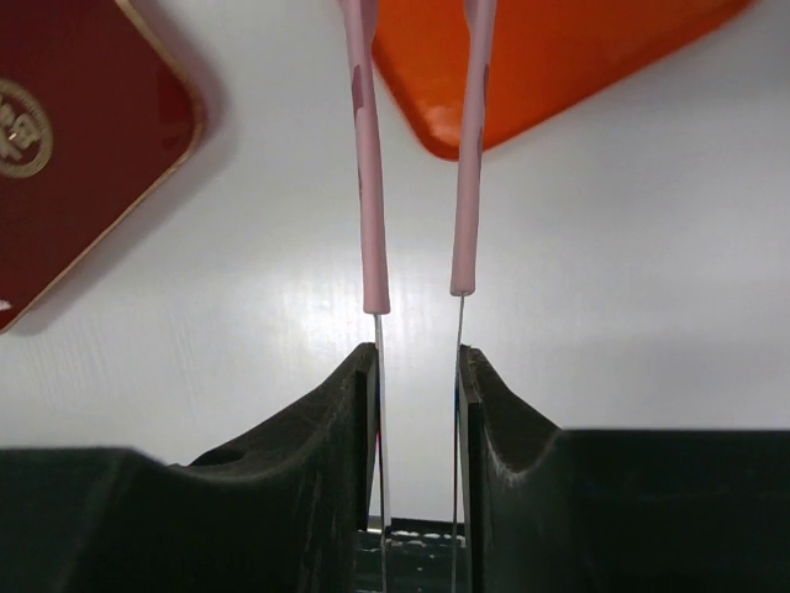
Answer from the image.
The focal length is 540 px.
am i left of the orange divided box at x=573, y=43 Yes.
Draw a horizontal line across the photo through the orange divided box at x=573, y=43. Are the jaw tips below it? Yes.
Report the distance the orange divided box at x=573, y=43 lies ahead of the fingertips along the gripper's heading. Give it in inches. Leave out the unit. 7.4
